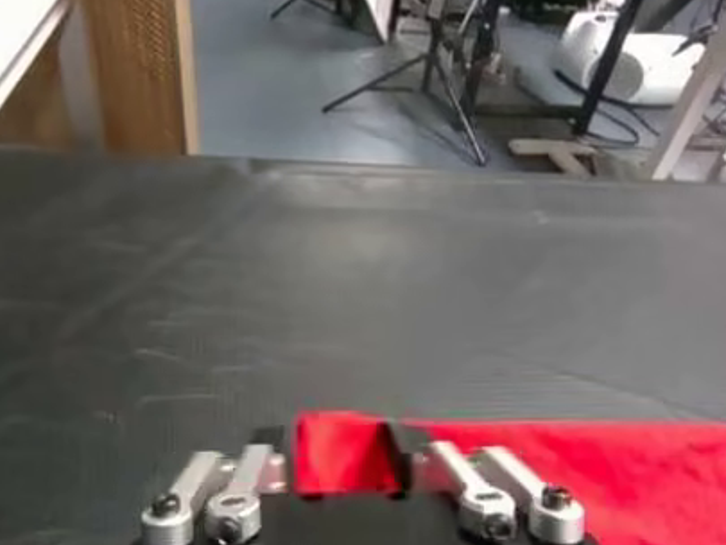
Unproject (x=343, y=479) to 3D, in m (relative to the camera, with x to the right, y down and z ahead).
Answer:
(-0.008, 0.084, 0.234)

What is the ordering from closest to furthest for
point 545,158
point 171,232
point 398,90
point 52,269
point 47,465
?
point 47,465 → point 52,269 → point 171,232 → point 545,158 → point 398,90

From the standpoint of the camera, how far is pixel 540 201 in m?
0.379

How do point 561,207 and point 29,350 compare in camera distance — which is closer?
point 29,350

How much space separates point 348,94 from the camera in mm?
2363

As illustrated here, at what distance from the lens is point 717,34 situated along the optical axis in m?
1.489

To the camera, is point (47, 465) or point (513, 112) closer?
point (47, 465)

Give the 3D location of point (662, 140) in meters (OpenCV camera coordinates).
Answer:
(0.810, -0.355, 1.670)

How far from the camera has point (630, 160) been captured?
2.239 meters

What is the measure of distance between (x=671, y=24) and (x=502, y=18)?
96.7 cm

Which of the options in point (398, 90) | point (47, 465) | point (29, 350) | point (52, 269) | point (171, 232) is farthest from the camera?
point (398, 90)

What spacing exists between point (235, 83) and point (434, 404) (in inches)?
90.47

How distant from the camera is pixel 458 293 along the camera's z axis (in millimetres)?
302

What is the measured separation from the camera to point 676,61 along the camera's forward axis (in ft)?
8.397

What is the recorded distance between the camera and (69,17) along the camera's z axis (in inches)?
30.53

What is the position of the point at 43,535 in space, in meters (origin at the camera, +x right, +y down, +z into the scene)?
(-0.103, 0.085, 0.179)

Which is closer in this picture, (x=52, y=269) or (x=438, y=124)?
(x=52, y=269)

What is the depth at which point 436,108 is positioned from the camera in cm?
237.5

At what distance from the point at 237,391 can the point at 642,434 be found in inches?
6.91

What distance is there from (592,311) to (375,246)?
11.6cm

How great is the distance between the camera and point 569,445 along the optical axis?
0.253 metres

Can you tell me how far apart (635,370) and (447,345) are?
0.089 m

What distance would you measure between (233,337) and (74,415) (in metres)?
0.072
